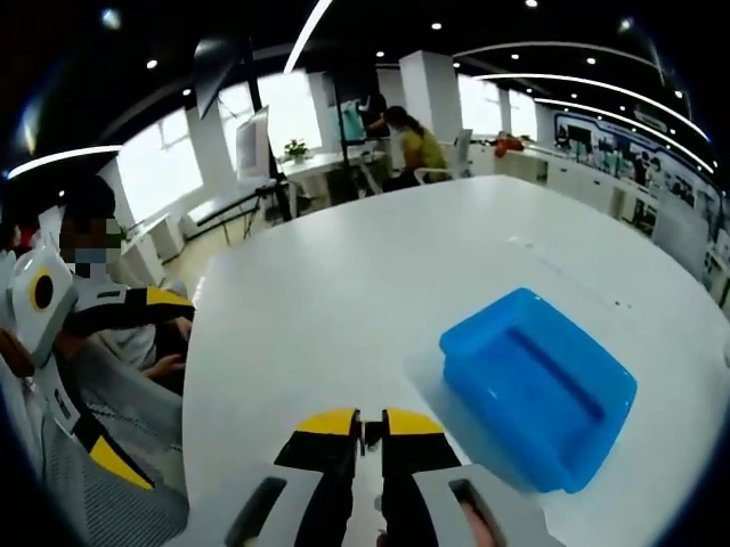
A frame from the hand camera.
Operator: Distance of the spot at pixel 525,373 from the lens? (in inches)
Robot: The depth is 7.5 in.
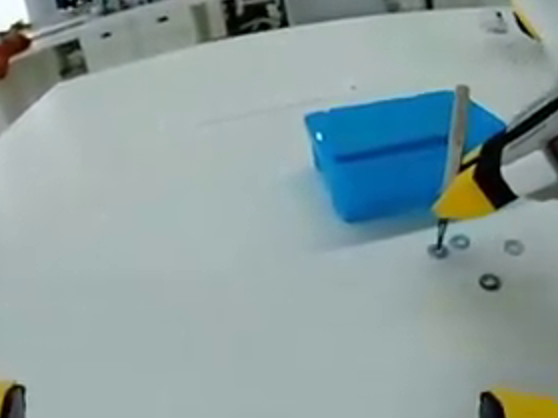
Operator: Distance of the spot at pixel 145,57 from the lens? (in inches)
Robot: The depth is 100.1 in.
